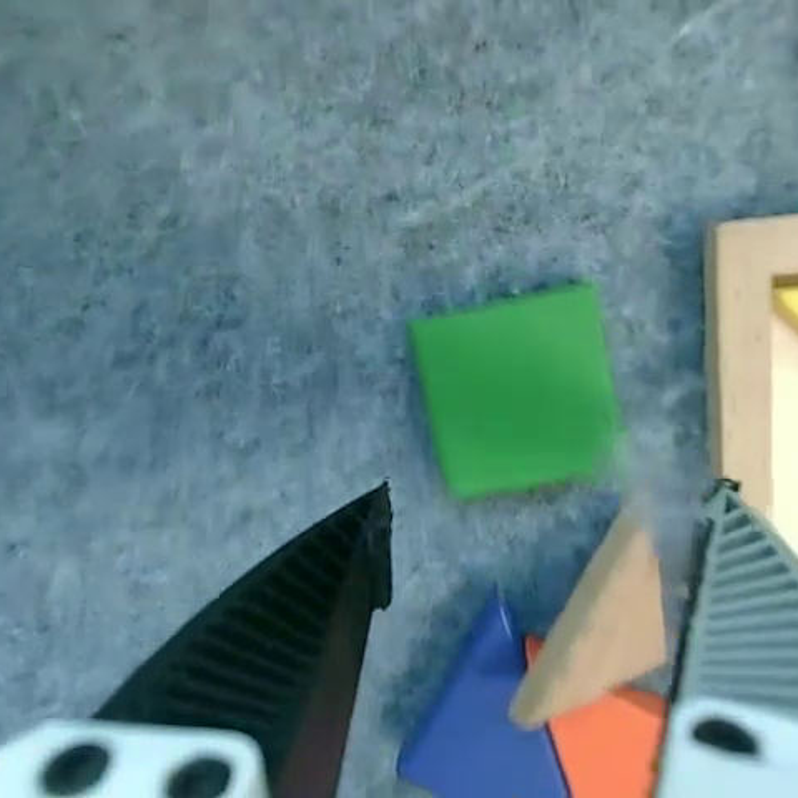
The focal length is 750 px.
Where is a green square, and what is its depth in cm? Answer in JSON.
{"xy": [516, 369], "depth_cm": 13.9}
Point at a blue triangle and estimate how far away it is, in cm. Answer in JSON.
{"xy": [463, 752], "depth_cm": 15.6}
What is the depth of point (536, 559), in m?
0.157
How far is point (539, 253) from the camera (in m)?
0.143
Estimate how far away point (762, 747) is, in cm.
7.3
